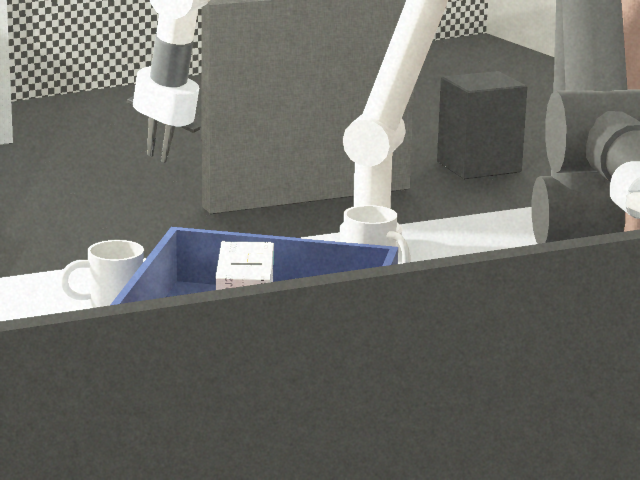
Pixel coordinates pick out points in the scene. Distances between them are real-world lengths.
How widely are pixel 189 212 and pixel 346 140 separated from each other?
2381 millimetres

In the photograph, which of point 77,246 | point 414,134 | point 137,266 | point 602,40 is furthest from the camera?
point 414,134

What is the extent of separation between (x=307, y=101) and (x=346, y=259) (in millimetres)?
2474

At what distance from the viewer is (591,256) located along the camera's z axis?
5.124 feet

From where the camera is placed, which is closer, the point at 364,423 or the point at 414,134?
the point at 364,423

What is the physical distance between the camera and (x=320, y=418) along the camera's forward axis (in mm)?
1503

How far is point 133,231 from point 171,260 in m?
2.31

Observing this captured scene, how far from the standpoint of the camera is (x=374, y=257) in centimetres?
221.1

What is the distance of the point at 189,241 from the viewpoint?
2252 mm

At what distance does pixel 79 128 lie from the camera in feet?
17.57

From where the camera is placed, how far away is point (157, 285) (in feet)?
7.15

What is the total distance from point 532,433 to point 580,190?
509 millimetres

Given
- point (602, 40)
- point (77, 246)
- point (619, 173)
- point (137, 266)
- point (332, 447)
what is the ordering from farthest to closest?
point (77, 246) > point (137, 266) > point (602, 40) > point (619, 173) > point (332, 447)

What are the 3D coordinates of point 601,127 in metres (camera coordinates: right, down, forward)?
(0.285, -0.114, 1.753)

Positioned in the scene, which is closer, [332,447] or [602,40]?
[332,447]

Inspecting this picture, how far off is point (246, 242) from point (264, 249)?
33mm

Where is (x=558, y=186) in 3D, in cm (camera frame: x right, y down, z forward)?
(28.2, -6.3, 204.4)

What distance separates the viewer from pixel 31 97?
18.522 feet

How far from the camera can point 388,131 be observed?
2310mm

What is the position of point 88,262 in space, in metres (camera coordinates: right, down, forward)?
(-0.290, 0.028, 2.164)

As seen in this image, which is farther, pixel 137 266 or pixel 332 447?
pixel 137 266

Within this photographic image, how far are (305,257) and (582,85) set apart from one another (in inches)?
21.34

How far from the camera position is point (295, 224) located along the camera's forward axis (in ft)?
15.11
